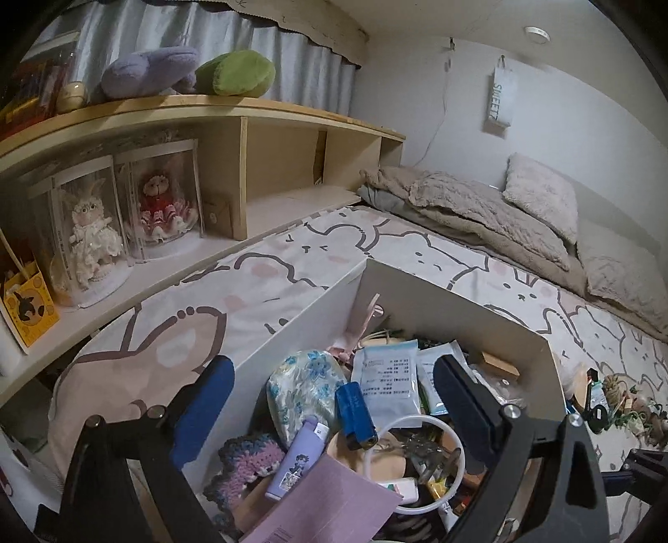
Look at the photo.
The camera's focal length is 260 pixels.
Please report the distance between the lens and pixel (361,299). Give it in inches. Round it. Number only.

13

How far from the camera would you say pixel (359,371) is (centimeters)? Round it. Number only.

24

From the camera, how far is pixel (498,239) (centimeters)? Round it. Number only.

71

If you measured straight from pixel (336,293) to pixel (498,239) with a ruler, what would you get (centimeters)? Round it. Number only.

74

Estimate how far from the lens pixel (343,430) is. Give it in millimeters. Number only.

173

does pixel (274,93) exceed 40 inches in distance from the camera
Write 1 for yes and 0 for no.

0

